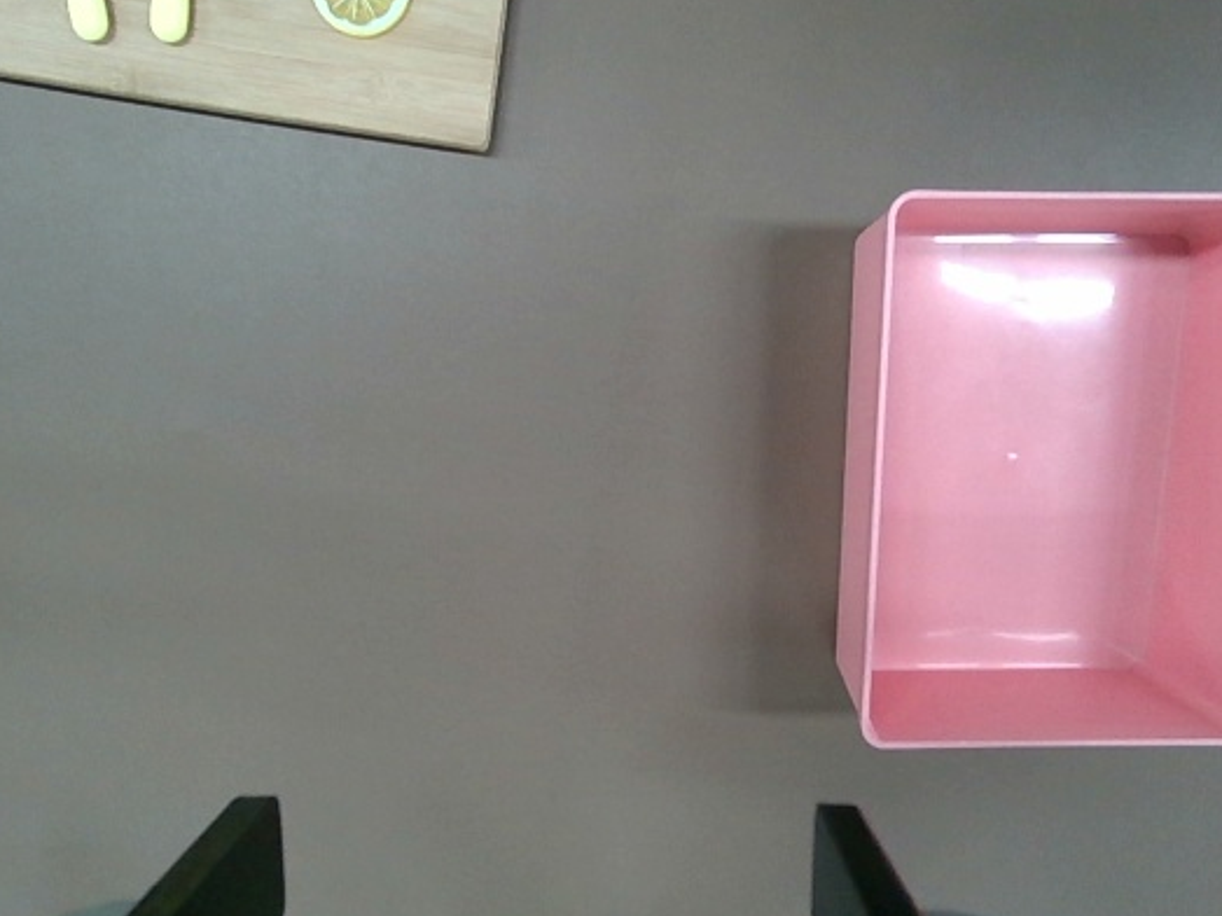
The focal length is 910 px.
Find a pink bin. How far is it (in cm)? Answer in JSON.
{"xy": [1080, 361], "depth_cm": 59.7}
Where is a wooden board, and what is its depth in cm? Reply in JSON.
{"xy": [260, 57], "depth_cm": 55.1}
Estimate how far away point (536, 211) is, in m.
0.580
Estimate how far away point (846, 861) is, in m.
0.127
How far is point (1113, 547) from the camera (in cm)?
61.9
